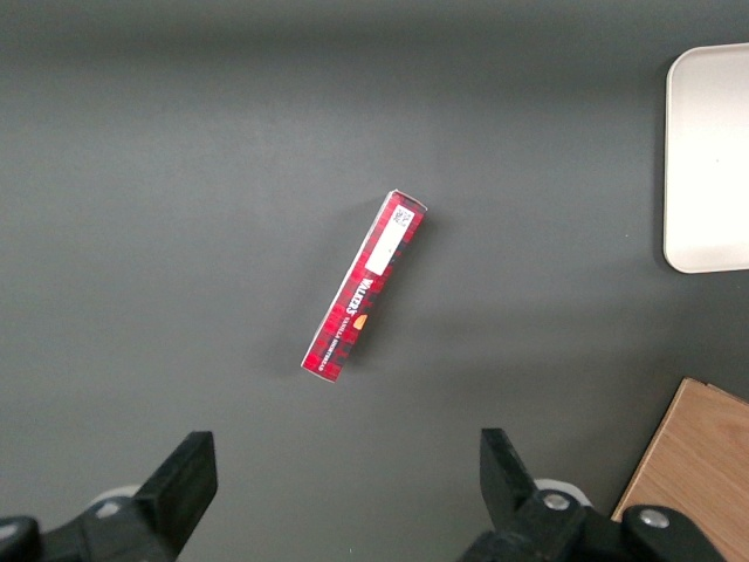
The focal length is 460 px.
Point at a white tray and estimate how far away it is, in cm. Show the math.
Position in the image: (706, 237)
Endpoints: (706, 47), (706, 271)
Span in the image = 271 − 47 = 224 px
Actual span ≈ 26.2 cm
Distance = focal length × actual span ÷ span in the image = 460 × 26.2 ÷ 224 = 53.8 cm
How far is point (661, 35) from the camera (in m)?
0.526
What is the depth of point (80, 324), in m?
0.571
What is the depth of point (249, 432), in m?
0.595
